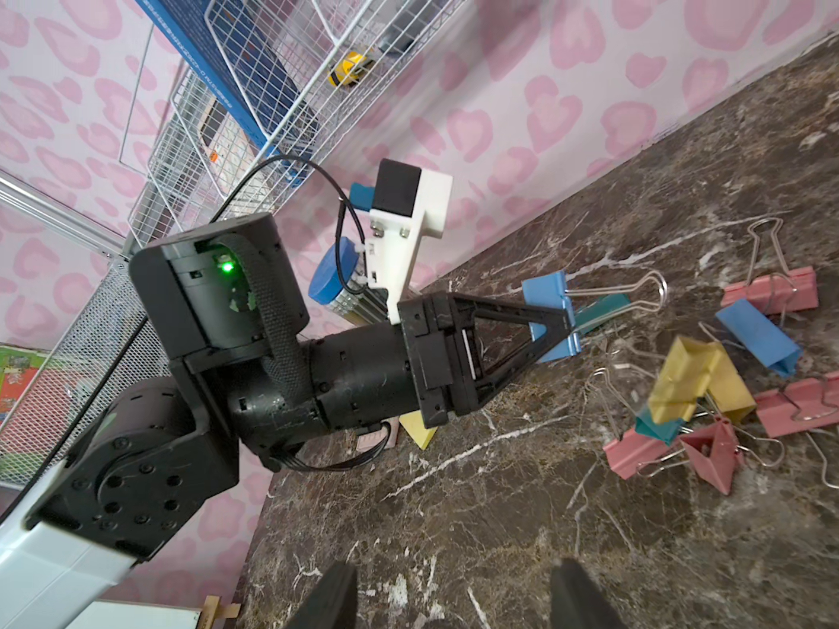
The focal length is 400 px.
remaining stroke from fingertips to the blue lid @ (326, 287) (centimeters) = 30.1
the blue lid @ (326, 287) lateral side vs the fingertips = left
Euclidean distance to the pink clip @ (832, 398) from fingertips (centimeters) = 25.7
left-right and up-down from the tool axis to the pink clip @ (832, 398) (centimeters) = right 21.8, down 3.3
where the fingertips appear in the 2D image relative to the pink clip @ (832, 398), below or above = below
